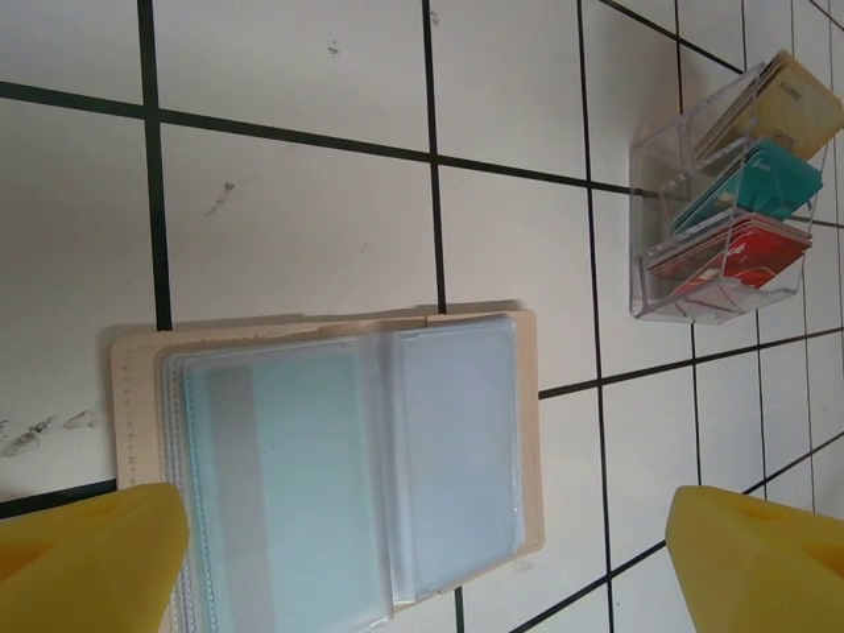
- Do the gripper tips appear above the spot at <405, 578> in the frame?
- Yes.
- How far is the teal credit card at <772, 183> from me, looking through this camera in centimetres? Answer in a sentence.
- The distance between the camera and the teal credit card at <772, 183> comes out to 26.4 centimetres.
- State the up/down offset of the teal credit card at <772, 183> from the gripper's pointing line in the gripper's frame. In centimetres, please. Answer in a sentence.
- Seen from the wrist camera, the teal credit card at <772, 183> sits off the gripper axis vertically, at 1.7 centimetres up.
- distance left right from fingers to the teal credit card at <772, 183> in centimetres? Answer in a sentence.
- Centering the tool tip on the teal credit card at <772, 183> calls for a sideways translation of 17.8 centimetres to the right.
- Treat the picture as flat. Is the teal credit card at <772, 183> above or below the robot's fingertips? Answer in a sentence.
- The teal credit card at <772, 183> appears above the robot's fingertips in the picture.
